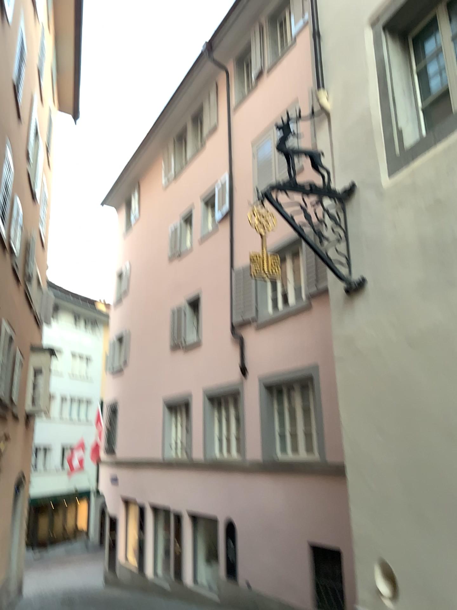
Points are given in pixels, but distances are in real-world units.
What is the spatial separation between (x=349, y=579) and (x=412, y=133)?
3.74 m

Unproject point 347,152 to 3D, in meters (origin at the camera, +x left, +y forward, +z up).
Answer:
(-1.08, 4.66, 1.38)

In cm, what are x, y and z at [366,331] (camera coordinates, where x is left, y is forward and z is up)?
(-114, 424, -23)

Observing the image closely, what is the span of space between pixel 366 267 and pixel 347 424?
137 centimetres

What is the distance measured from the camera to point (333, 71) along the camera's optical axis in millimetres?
4895

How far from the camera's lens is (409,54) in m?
4.28

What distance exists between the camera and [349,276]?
177 inches

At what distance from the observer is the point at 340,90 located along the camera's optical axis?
4.80 meters

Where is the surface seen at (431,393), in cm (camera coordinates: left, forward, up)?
(-140, 352, -62)

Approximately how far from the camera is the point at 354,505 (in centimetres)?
424

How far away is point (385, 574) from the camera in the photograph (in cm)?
381

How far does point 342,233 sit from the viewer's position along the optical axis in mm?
4633

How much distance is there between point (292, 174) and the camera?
4715mm

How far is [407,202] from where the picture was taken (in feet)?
12.7

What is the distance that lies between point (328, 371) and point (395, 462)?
114cm
